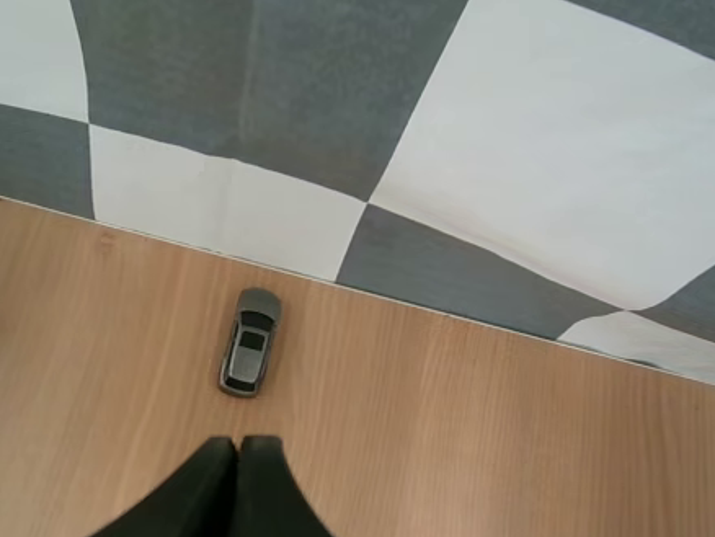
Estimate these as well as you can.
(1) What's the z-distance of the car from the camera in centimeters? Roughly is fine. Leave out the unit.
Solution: 38
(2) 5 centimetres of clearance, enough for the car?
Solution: Yes.
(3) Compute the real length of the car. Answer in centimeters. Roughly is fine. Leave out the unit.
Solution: 7
